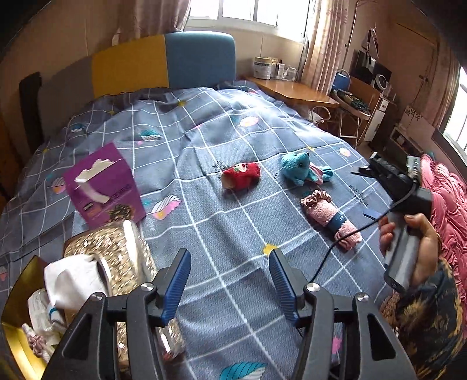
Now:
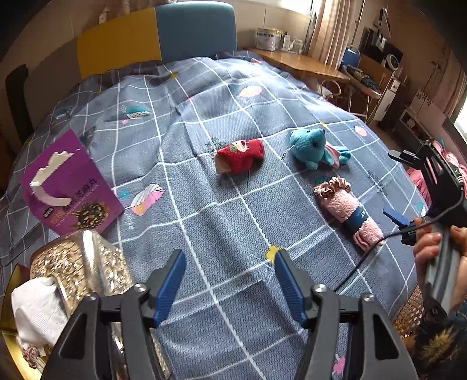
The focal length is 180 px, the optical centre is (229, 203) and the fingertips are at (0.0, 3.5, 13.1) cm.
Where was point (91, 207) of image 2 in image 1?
[122, 208]
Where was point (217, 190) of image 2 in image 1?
[223, 202]
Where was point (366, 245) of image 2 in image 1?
[346, 243]
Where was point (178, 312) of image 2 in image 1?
[193, 295]
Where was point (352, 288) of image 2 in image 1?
[337, 278]
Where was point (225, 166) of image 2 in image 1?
[229, 183]
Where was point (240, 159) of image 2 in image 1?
[241, 178]
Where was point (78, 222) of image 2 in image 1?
[109, 219]
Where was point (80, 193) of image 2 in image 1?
[117, 195]
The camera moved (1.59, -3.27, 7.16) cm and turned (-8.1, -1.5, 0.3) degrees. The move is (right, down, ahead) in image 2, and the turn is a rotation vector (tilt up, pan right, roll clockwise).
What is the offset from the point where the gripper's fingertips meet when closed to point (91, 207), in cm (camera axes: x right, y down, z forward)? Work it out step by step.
Match in image 1: (122, 208)
Lens distortion: too large to triangulate
Depth ≈ 18.6 cm
Right of the camera ≈ -18.3 cm
Down from the camera ≈ 0.6 cm
From the fingertips = (right, down, depth) − fingertips = (-18.3, 0.6, 18.6) − (0.0, 3.5, 13.1) = (-18.3, -2.9, 5.5) cm
Is that point where the fingertips would close? no
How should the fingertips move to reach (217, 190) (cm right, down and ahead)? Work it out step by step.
Match in image 1: (223, 202)
Lens distortion: small
Without the rotation = (223, 202) rotated by (8.1, 1.5, -0.3) degrees = (228, 176)
Shift in y = 176 − 190 = -14 px
Pixels from centre = 176 − 203 = -27 px
Depth = (focal length × move down − pixels from centre × move ahead) ÷ shift = (180 × (-3.27) − (-27) × 7.16) ÷ (-14) = (-588.6 − (-193.32)) ÷ (-14) = -395.28 ÷ (-14) = 28.2 cm
Right of the camera = (x − centre x) × depth ÷ focal length = (217 − 229) × 28.2 ÷ 180 = -1.9 cm
Down from the camera = (y − centre y) × depth ÷ focal length = (190 − 203) × 28.2 ÷ 180 = -2.0 cm
From the fingertips = (right, down, depth) − fingertips = (-1.9, -2.0, 28.2) − (0.0, 3.5, 13.1) = (-1.9, -5.5, 15.1) cm
Is that point where the fingertips would close? no
